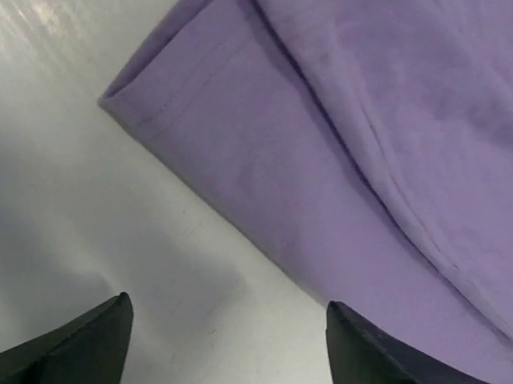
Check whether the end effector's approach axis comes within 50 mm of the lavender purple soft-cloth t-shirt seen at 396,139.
No
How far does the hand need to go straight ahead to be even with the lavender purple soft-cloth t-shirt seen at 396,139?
4 in
